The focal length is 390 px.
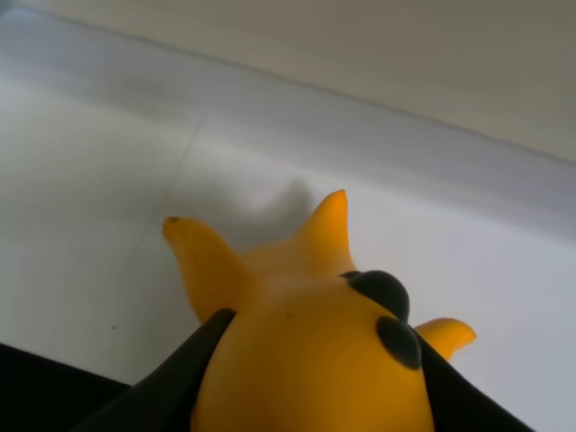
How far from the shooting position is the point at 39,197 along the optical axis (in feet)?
0.645

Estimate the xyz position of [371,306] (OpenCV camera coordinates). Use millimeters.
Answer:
(17, 18, 79)

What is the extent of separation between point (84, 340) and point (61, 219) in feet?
0.209

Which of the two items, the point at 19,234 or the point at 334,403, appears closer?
the point at 334,403

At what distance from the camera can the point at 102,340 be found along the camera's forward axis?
0.168 m

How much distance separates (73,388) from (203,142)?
13.7 cm

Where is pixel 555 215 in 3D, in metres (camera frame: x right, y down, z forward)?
(0.154, 0.000, 0.225)

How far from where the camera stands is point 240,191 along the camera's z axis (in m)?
0.210

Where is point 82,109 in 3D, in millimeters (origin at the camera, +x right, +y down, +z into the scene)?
(-121, -62, 225)

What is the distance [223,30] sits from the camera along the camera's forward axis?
23.6cm

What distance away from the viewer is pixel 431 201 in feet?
0.725

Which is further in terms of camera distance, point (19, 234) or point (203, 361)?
point (19, 234)

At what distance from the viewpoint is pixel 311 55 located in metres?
0.234

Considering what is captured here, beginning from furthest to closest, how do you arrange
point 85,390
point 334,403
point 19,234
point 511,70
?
point 511,70 → point 19,234 → point 85,390 → point 334,403

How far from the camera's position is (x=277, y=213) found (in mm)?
207

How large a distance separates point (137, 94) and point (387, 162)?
0.512ft

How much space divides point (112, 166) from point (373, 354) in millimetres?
187

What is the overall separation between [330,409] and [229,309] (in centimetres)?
4.4

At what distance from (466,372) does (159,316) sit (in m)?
0.142

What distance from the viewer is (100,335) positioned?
6.64 inches

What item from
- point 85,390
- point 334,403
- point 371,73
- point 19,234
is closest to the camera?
point 334,403

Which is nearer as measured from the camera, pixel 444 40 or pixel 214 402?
pixel 214 402

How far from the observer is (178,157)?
216 mm
